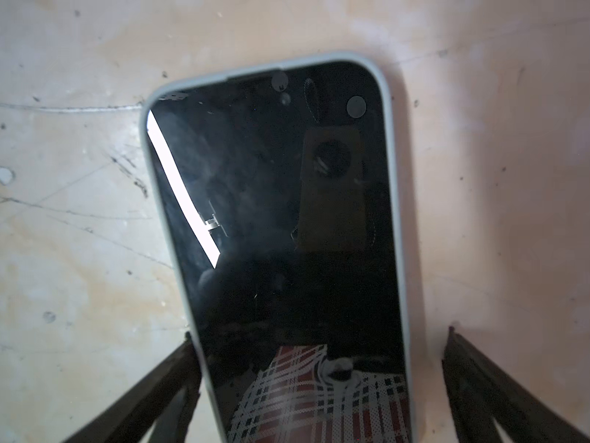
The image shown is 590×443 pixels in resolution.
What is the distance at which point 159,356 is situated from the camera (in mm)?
107

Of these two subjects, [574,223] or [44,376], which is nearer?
[574,223]

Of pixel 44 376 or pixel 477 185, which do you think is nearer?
pixel 477 185

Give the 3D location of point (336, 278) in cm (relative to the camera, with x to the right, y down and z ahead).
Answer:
(1.5, 1.8, 8.3)

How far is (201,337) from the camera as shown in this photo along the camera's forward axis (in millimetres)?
94

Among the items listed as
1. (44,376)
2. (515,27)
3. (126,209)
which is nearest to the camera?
(515,27)

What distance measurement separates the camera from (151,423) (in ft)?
0.24

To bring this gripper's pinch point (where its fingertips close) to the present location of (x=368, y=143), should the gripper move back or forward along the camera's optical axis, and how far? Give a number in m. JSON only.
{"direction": "back", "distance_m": 0.023}

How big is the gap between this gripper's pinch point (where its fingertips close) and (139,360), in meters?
0.07

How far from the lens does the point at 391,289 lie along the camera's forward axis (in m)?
0.08

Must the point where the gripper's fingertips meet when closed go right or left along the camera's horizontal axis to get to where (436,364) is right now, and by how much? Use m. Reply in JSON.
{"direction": "right", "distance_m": 0.046}

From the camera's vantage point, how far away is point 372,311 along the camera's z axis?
0.08 metres

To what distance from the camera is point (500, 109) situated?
0.236ft

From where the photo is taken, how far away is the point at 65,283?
0.341 ft

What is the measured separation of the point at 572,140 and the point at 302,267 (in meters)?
0.10

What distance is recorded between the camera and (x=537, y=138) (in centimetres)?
7.2

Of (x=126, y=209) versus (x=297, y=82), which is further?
(x=126, y=209)

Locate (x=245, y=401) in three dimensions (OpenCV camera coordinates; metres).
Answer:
(-0.018, 0.063, 0.096)

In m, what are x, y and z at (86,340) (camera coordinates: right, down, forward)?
(-0.081, 0.044, 0.109)

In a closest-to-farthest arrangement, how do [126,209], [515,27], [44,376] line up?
[515,27] < [126,209] < [44,376]

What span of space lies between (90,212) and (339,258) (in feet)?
0.29

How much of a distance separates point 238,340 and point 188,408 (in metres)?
0.03

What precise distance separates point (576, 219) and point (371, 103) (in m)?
0.08

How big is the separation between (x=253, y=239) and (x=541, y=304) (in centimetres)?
10.8

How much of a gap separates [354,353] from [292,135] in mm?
73

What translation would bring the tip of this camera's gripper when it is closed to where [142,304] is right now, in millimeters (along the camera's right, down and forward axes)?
(-67, -19, 7)

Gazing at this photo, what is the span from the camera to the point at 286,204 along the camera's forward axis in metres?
0.08
